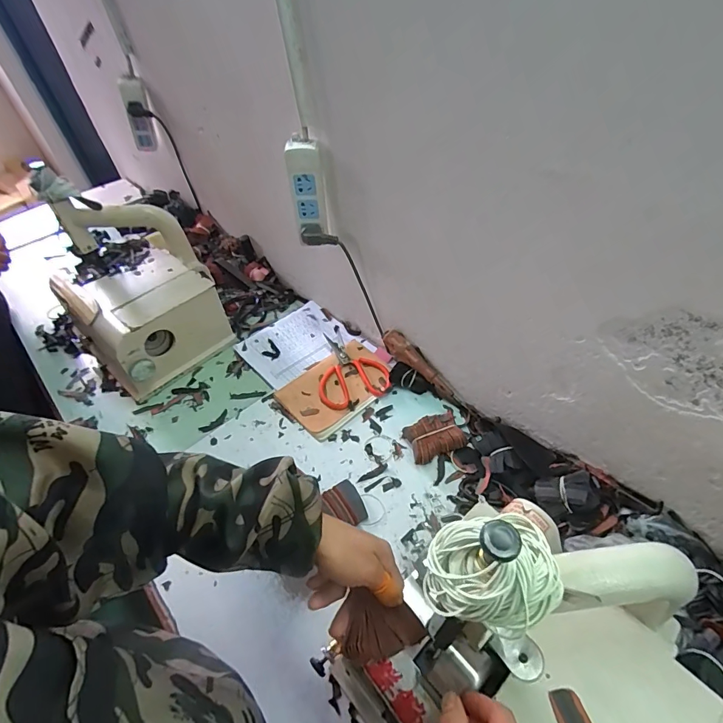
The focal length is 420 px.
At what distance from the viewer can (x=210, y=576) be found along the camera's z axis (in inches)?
23.07

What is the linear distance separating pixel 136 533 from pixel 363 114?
55.8 cm

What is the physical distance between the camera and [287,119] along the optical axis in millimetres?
945

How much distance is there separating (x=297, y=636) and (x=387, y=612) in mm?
186

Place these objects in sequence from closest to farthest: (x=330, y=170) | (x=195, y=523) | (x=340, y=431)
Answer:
(x=195, y=523) < (x=330, y=170) < (x=340, y=431)

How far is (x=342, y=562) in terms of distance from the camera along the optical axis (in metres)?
0.363

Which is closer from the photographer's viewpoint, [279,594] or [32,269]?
[279,594]

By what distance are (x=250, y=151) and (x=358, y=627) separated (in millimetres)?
1002

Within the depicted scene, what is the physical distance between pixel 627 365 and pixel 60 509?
554 mm

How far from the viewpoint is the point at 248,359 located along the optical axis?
87.0 centimetres

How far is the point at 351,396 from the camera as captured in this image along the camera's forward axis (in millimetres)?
771

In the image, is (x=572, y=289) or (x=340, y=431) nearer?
(x=572, y=289)

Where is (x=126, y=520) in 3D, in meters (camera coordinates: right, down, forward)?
(-0.186, 0.125, 0.335)

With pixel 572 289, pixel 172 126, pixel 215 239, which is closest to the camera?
pixel 572 289

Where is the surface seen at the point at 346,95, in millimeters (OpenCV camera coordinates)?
(-21, -352, 562)

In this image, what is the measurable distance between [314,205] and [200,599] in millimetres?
605

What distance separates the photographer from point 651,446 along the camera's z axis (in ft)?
1.664

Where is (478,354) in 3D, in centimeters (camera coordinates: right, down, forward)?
(17.9, -1.1, 64.9)

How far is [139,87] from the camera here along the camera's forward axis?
929mm

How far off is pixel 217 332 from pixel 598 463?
2.388 ft

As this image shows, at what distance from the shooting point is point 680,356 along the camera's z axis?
421mm

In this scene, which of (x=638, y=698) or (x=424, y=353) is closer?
(x=638, y=698)

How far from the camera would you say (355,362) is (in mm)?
814
